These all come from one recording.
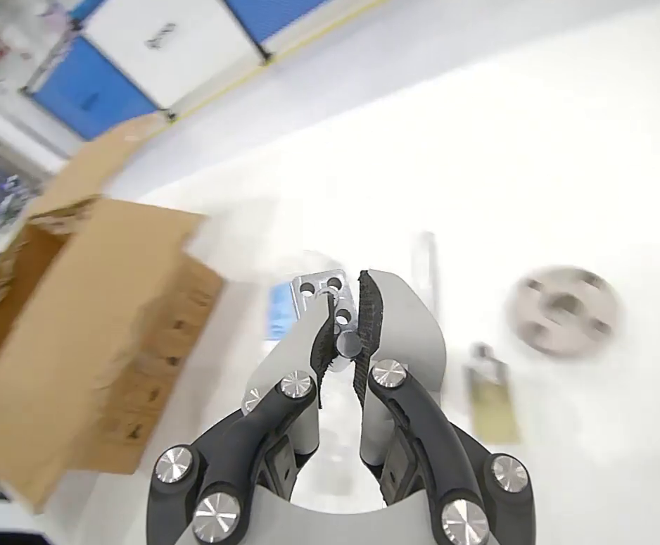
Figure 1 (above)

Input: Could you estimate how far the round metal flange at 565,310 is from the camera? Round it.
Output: 19 cm
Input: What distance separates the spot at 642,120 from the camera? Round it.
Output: 24 cm
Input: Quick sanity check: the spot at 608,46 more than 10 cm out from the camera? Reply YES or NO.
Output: YES
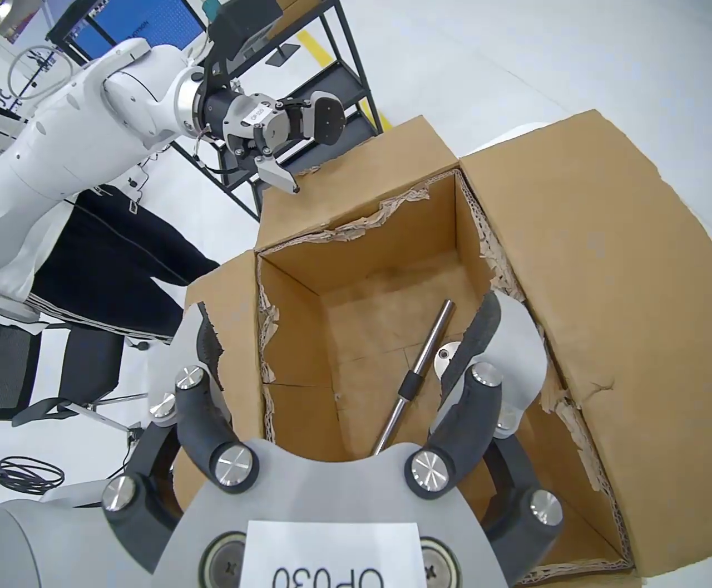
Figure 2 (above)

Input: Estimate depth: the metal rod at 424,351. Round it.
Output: 33 cm
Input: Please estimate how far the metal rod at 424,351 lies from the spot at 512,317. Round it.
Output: 26 cm
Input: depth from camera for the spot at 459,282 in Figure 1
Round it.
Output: 26 cm
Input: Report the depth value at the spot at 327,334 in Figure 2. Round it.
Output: 40 cm
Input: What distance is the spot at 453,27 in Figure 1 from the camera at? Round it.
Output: 168 cm
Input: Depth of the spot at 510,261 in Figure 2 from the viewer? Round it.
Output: 19 cm
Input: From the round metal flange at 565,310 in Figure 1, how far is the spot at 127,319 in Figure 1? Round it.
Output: 29 cm
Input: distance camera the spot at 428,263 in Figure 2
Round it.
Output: 38 cm
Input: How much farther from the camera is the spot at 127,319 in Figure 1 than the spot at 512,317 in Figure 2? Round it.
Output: 16 cm
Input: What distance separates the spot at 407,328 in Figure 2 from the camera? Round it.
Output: 36 cm
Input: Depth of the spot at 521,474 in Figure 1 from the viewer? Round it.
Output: 7 cm
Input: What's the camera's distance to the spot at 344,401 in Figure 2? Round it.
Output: 36 cm
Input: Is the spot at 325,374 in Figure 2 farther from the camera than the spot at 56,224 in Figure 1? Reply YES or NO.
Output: NO
